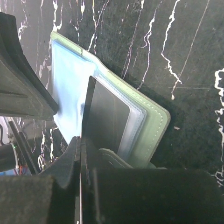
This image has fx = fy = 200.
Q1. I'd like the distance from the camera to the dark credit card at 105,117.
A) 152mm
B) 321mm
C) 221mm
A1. A

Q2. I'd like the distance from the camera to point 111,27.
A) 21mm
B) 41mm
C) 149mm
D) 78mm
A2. C

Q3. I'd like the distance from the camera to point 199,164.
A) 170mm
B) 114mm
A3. B

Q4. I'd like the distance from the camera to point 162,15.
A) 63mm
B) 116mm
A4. B

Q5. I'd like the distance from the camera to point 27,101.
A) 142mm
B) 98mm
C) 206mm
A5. C

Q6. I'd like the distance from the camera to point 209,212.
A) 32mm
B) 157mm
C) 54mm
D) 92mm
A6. A

